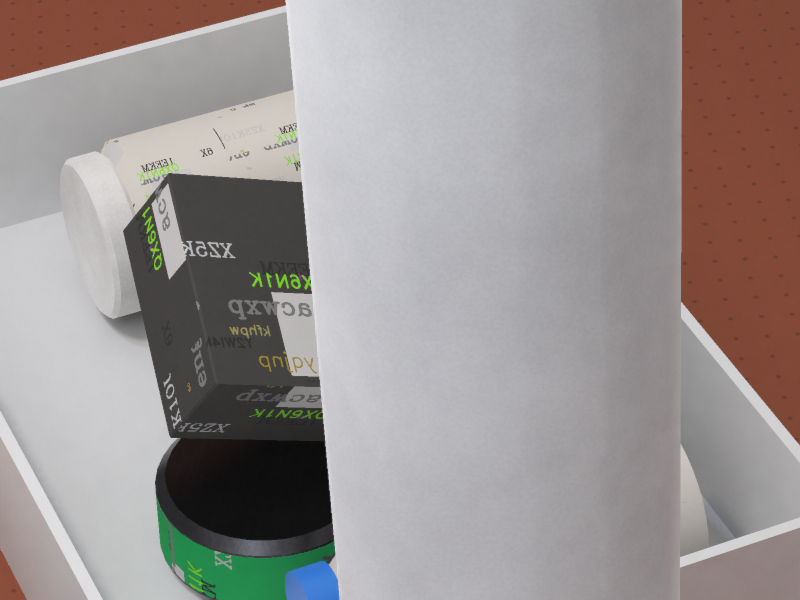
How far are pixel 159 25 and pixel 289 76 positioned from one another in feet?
0.417

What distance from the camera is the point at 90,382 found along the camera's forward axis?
4.363 ft

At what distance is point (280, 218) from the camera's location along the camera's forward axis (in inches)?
48.16

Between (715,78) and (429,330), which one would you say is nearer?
(429,330)

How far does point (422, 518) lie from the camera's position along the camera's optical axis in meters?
0.711

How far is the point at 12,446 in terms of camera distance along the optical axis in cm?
119.2

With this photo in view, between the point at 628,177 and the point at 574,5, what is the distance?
50 mm

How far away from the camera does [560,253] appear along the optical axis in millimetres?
662

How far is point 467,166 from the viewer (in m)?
0.645

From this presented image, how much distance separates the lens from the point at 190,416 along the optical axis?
1.187 m

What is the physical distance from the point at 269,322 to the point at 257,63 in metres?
0.248

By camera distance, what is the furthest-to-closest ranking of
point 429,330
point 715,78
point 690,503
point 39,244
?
point 715,78 → point 39,244 → point 690,503 → point 429,330

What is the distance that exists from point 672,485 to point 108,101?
2.274 feet

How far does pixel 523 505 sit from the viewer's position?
702 mm

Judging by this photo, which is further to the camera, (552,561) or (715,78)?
(715,78)

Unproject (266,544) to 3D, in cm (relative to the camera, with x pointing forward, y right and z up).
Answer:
(120.4, -4.9, -9.0)

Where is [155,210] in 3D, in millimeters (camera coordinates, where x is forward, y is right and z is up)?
(1214, -90, 33)

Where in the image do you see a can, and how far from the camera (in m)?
(243, 514), 1.216 m
